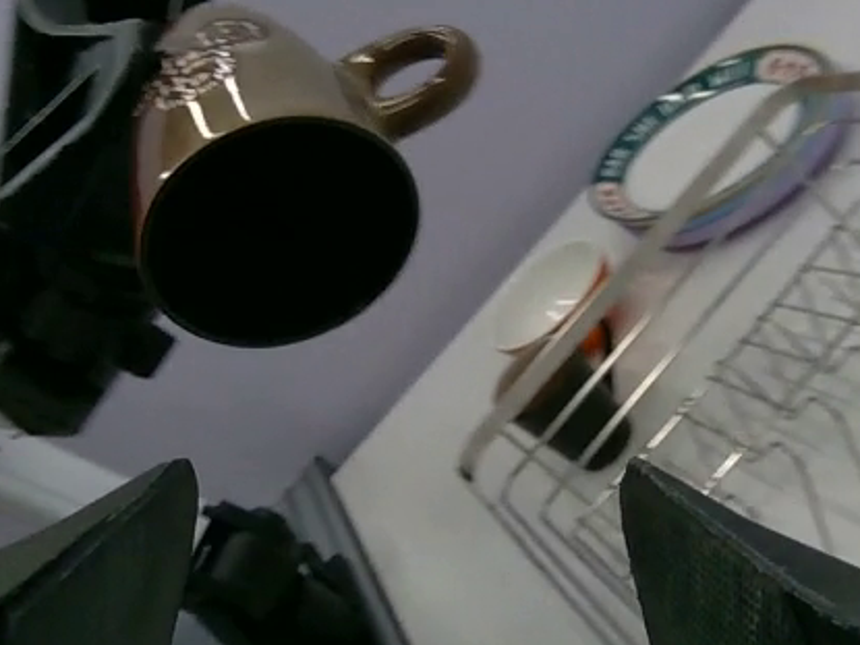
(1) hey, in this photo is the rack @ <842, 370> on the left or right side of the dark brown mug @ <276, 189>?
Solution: right
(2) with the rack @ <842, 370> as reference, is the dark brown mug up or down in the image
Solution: up
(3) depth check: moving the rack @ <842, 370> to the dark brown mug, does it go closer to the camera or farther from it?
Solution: closer
